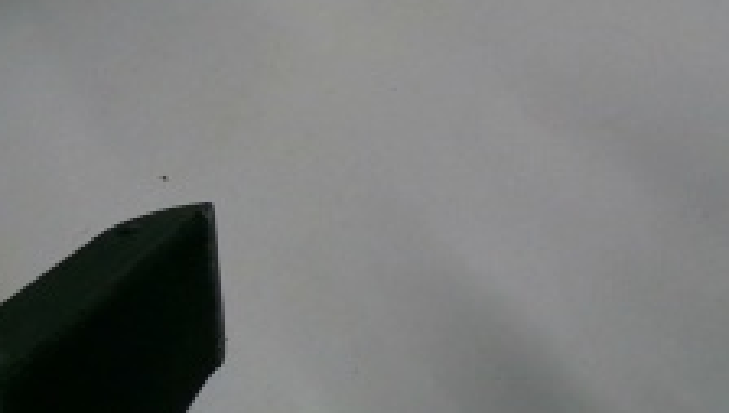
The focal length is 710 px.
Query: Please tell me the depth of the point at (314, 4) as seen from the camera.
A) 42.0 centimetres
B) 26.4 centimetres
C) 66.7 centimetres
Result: B)
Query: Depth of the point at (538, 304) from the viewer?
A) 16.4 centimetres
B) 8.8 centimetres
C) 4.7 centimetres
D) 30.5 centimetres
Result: A)
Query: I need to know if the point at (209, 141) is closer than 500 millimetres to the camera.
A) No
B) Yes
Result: B)
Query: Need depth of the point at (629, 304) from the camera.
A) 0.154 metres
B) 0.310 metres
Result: A)
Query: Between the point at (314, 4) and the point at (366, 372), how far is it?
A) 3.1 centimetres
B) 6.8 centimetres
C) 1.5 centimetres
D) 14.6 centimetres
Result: D)
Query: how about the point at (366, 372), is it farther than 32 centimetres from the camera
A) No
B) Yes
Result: A)
